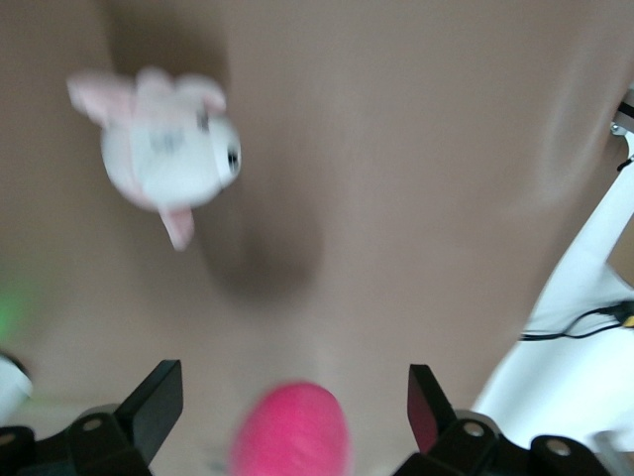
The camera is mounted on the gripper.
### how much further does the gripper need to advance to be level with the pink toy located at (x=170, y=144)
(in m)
~0.196m.

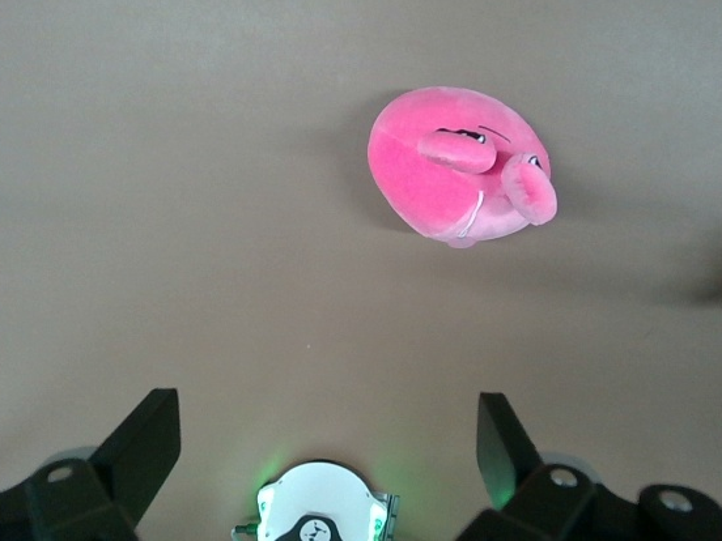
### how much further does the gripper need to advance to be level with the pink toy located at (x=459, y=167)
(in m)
~0.257m.

